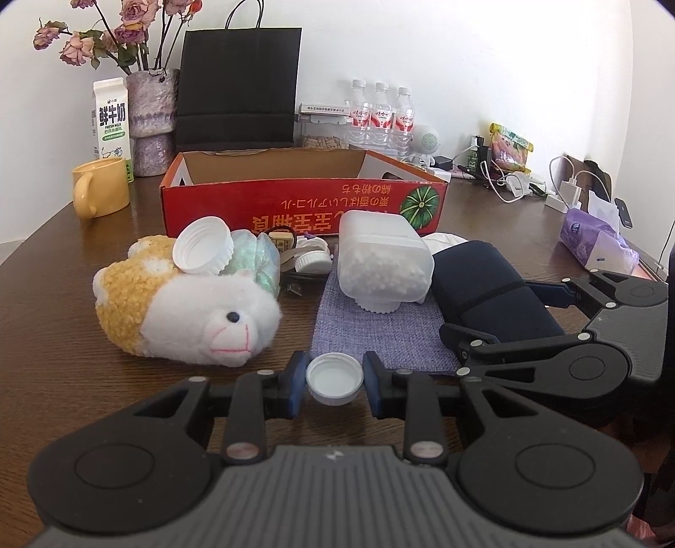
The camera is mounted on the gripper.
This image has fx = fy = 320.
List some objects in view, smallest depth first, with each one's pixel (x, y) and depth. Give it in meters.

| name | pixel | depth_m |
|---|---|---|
| white plastic lid | [333, 379] | 0.139 |
| stuffed animal toy | [145, 305] | 0.148 |
| white plastic lid | [205, 246] | 0.181 |
| gray cloth | [407, 337] | 0.212 |
| white plastic lid | [316, 261] | 0.241 |
| red cardboard box | [303, 190] | 0.299 |
| yellow mug | [101, 186] | 0.347 |
| purple tissue pack | [592, 240] | 0.350 |
| milk carton | [110, 130] | 0.448 |
| black paper bag | [237, 89] | 0.535 |
| clear water bottle | [360, 107] | 0.687 |
| clear water bottle | [382, 113] | 0.694 |
| clear water bottle | [404, 113] | 0.711 |

